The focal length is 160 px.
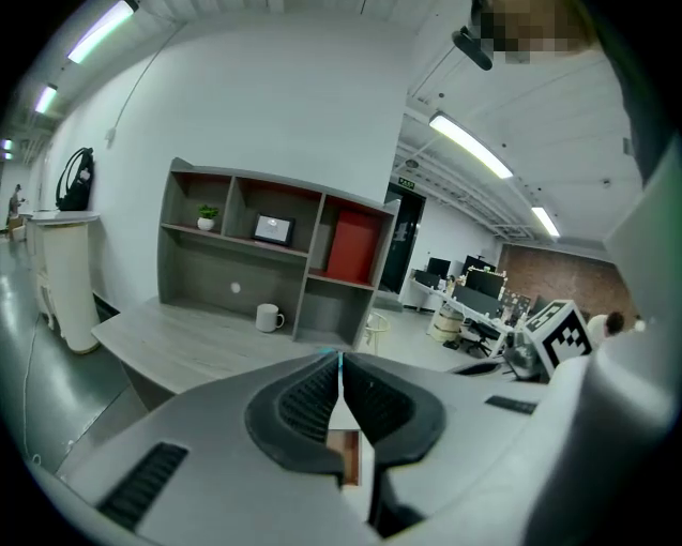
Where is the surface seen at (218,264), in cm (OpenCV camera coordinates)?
(-53.6, -3.4, 61.0)

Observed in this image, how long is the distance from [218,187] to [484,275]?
9.367ft

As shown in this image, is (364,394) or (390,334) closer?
(364,394)

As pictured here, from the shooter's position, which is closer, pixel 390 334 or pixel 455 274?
pixel 390 334

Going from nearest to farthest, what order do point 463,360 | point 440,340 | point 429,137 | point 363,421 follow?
point 363,421, point 429,137, point 463,360, point 440,340

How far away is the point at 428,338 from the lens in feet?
8.09

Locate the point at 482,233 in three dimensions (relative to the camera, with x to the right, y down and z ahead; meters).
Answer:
(3.966, -1.091, 3.618)

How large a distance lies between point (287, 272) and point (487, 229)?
546.8cm

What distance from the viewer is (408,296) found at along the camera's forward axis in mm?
3746

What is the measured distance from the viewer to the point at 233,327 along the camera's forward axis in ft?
1.83

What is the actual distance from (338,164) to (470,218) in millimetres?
4619

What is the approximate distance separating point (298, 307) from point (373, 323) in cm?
89.4

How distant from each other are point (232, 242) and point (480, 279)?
2768mm

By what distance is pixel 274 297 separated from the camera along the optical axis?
678 mm

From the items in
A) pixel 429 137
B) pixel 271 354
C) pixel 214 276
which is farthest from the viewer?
pixel 429 137

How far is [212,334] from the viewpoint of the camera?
18.55 inches

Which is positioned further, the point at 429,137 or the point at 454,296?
the point at 454,296

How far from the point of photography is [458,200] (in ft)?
10.24

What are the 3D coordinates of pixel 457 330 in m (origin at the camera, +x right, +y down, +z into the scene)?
(2.049, 1.012, 2.396)

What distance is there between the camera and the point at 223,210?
55.7 centimetres

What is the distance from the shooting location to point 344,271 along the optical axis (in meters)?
0.65

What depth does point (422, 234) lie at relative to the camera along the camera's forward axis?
348.7cm

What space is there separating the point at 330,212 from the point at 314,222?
0.08 m
